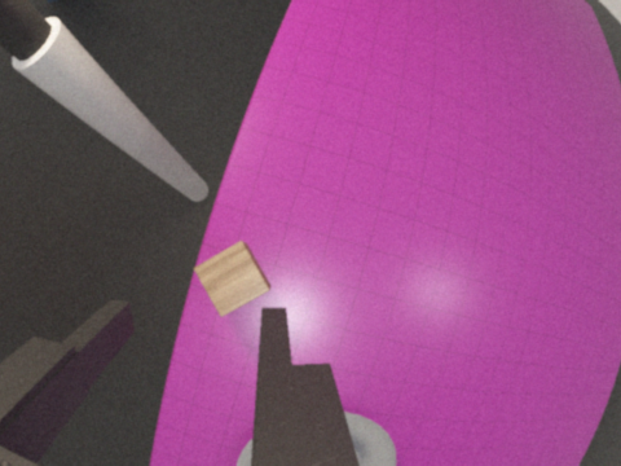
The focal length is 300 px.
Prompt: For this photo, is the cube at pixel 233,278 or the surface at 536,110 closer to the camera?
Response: cube at pixel 233,278

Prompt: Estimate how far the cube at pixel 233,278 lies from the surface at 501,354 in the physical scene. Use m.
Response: 0.283

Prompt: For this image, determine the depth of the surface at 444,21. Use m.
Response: 0.298

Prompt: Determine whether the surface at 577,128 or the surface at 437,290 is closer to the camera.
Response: surface at 437,290

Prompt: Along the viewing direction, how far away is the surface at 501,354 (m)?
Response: 0.265

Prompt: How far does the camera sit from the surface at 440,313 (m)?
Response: 0.261

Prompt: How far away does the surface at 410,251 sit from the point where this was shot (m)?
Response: 0.263

